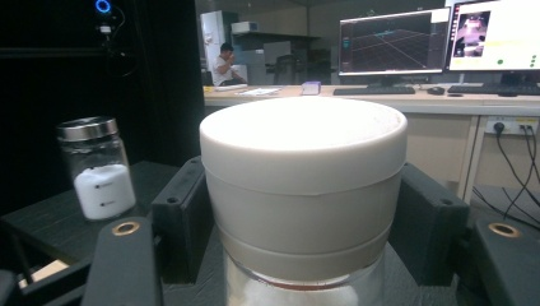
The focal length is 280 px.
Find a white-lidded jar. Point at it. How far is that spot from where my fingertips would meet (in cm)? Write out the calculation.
Where the fingertips would meet: at (291, 174), depth ≈ 11.2 cm
White-lidded jar: at (305, 191), depth ≈ 6.0 cm
Ahead = object depth - fingertip depth = 6.0 - 11.2 = -5.2 cm
Right of the fingertips ≈ -0.1 cm
Down from the fingertips ≈ 0.0 cm
Straight-line distance = sqrt(ahead^2 + right^2 + down^2) = sqrt((-5.2)^2 + (-0.1)^2 + 0.0^2) = 5.2 cm
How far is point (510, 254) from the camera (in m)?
0.06
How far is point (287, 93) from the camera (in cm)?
174.7
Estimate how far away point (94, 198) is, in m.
0.28
